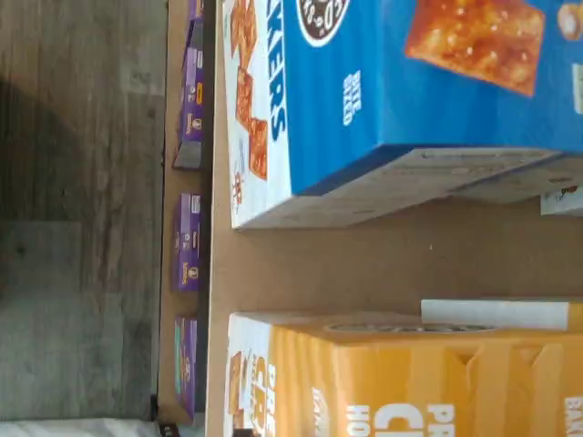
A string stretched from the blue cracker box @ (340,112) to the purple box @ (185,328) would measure 28 inches.
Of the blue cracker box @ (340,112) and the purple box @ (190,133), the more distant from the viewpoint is the purple box.
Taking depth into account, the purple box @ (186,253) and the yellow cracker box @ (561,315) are 23 inches apart.
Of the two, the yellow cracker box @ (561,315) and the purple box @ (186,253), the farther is the purple box.
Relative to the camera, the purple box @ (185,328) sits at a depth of 32 inches.
